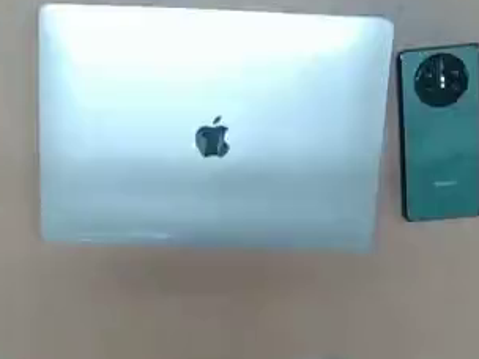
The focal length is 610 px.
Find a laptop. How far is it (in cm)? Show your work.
Pixel: (221, 129)
Endpoints: (40, 123), (383, 132)
Size in pixels = sqrt((383 - 40)^2 + (132 - 123)^2) = 343 px
Actual size ≈ 30.6 cm
Distance = focal length * actual size / size in pixels = 610 * 30.6 / 343 = 54.4 cm
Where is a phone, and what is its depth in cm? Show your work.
Pixel: (438, 76)
Endpoints: (438, 48), (443, 218)
Size in pixels = sqrt((443 - 438)^2 + (218 - 48)^2) = 170 px
Actual size ≈ 15.4 cm
Distance = focal length * actual size / size in pixels = 610 * 15.4 / 170 = 55.3 cm
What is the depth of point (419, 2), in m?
0.531
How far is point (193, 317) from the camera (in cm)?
58.7
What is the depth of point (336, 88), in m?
0.535
